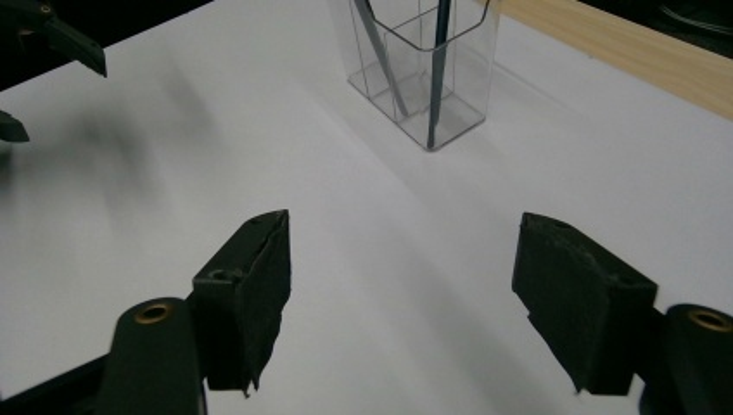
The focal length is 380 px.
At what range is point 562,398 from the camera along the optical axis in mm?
185

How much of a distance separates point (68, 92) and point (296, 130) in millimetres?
296

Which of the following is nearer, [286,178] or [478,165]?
[478,165]

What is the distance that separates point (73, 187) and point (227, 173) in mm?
147

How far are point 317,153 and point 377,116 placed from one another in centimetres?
6.1

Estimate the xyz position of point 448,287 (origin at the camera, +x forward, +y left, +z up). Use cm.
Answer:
(22.6, -5.0, -4.8)

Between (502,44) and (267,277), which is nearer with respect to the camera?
(267,277)

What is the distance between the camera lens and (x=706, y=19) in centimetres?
147.6

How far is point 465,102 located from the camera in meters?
0.268

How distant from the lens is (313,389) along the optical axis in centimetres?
20.6

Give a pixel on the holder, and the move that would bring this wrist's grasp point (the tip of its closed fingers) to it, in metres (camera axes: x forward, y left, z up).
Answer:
(431, 82), offset (0.123, -0.032, 0.085)

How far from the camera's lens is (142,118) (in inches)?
14.71

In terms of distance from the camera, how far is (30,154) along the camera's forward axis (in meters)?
0.365

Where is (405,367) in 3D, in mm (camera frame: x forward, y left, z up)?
(205, -21, -87)

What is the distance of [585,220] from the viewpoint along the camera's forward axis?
237 mm

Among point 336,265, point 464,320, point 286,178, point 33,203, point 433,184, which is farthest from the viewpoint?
point 33,203

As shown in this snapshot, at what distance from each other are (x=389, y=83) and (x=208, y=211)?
0.169 meters

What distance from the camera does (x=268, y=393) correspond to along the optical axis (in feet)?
0.686
